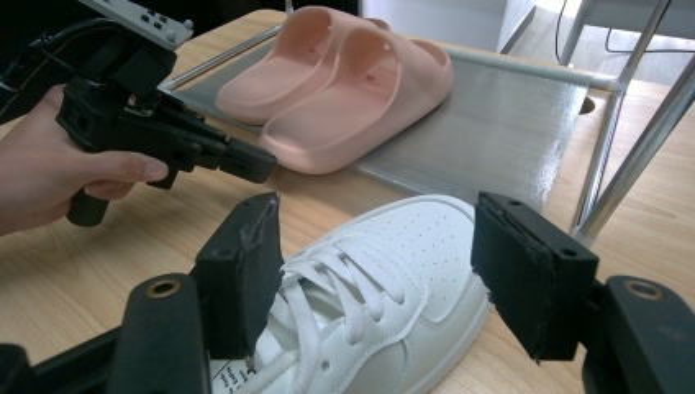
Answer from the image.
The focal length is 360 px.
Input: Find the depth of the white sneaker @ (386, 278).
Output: The white sneaker @ (386, 278) sits about 164 mm away.
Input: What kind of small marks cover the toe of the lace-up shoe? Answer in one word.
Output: Holes
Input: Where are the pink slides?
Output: The pink slides are on the grey shelf of a metal-framed rack.
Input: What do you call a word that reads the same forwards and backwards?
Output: A palindrome
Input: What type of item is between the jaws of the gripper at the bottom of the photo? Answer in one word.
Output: Shoe
